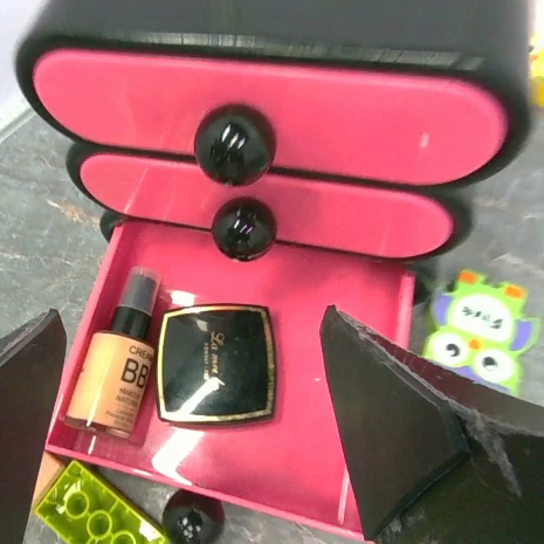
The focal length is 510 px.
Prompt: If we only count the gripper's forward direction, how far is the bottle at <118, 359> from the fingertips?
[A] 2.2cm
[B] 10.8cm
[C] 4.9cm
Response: [C]

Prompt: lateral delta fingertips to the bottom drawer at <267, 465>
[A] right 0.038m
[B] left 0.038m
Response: [A]

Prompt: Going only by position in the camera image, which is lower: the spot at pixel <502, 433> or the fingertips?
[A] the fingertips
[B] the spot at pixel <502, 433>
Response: [B]

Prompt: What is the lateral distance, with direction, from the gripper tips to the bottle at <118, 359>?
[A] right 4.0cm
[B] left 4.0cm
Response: [B]

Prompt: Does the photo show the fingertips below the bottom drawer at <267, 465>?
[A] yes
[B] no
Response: [B]

